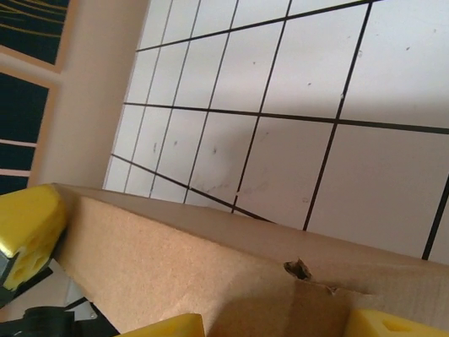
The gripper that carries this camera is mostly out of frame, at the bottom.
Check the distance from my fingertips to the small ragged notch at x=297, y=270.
Looks like 2.2 cm.
